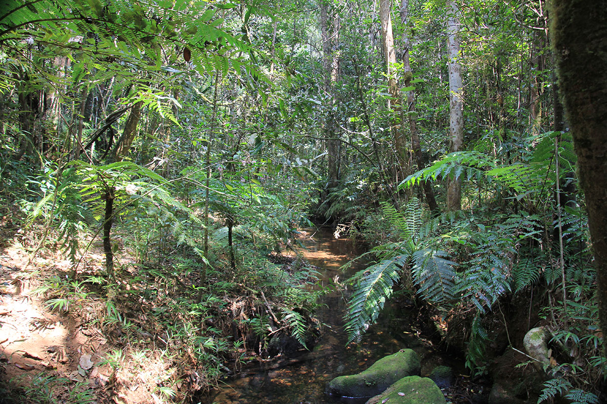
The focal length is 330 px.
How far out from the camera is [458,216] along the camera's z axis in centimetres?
449

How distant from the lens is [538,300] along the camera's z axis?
3295 mm

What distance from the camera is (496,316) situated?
3619mm

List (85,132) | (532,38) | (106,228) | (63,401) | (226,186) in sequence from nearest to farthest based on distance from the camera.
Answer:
(63,401)
(106,228)
(226,186)
(532,38)
(85,132)

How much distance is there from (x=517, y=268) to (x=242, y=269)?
3.13 metres

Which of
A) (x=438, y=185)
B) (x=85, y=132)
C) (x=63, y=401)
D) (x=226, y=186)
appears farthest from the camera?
(x=438, y=185)

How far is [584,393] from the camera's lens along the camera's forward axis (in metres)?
2.29

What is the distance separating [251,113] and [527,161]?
3511mm

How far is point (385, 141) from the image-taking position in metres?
6.68

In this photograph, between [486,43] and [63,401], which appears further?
[486,43]

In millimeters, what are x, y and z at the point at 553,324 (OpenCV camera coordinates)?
(2099, 1032, 2777)

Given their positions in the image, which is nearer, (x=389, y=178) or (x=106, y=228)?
(x=106, y=228)

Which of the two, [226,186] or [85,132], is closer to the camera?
[226,186]

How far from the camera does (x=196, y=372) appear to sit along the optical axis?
3211mm

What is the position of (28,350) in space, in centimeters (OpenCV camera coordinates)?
(-202, 109, 243)

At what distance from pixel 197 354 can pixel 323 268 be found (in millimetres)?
4091

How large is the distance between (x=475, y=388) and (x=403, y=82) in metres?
5.14

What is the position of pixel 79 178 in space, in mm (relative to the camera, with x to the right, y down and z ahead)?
(-1694, -178, 2500)

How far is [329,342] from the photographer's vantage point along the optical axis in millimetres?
4477

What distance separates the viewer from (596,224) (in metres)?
0.84

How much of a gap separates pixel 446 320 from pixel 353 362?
131cm

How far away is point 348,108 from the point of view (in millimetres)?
6801

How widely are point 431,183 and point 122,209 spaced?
7405 mm
